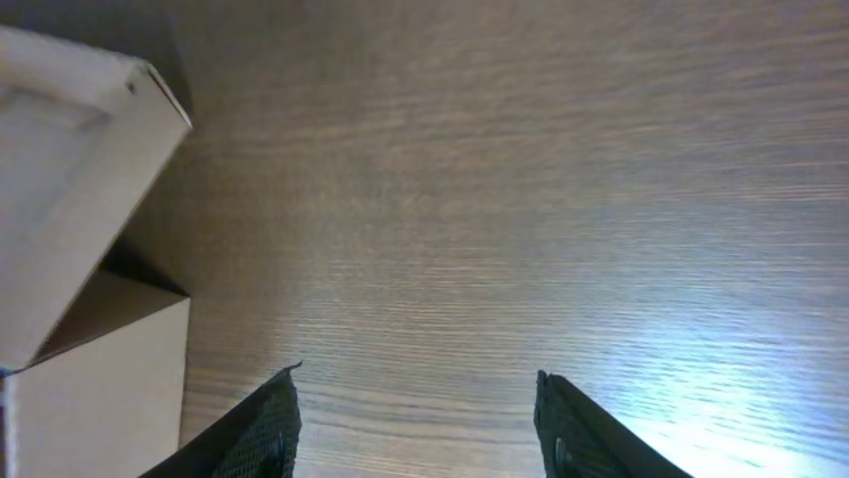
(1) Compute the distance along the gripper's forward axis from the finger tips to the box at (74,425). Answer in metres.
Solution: 0.073 m.
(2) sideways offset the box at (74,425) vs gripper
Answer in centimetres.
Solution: Left: 16.4 cm.
